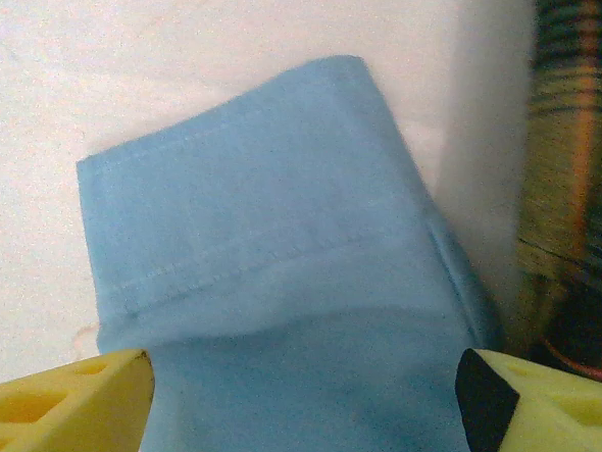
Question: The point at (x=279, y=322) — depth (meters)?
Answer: 0.122 m.

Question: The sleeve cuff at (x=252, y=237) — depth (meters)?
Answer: 0.124 m.

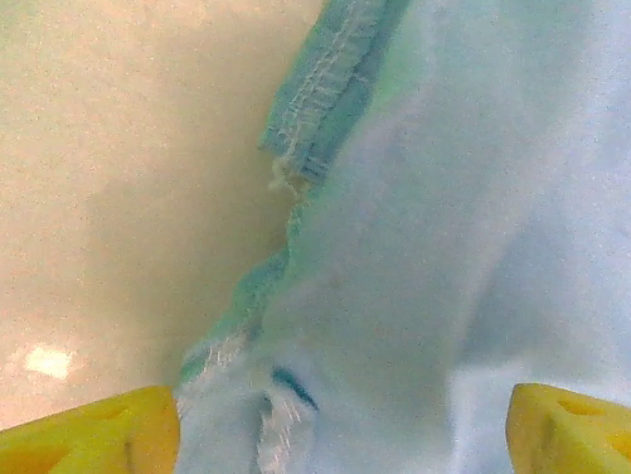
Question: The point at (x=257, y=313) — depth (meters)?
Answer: 0.111 m.

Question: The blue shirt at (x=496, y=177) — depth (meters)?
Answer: 0.105 m.

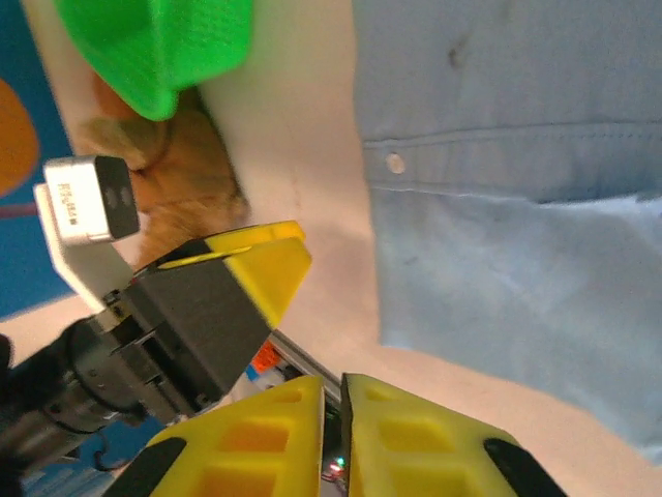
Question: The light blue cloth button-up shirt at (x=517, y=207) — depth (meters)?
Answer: 0.209 m.

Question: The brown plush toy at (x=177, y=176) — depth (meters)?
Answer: 0.410 m.

